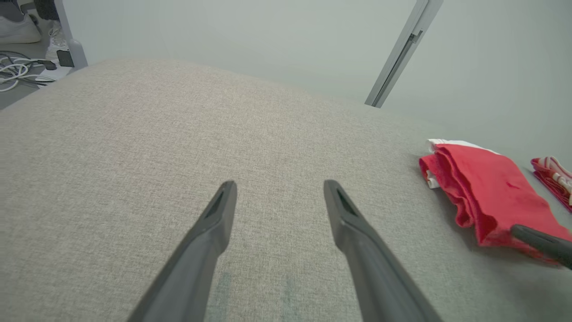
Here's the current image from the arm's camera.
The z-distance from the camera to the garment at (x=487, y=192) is 234 mm.
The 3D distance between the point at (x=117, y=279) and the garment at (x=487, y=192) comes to 347 mm.
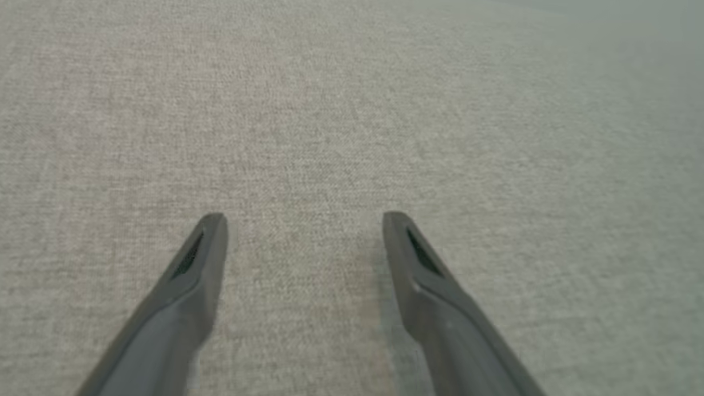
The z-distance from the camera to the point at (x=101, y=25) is 149 mm.
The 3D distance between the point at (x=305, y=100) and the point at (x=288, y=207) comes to 52 mm.
